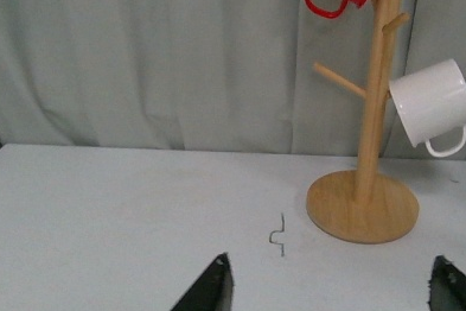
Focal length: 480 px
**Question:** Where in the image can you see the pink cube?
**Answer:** This photo doesn't show any pink cube.

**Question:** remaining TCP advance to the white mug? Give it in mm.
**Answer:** 326 millimetres

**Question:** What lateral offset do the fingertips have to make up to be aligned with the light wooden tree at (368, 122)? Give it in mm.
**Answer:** 81 millimetres to the right

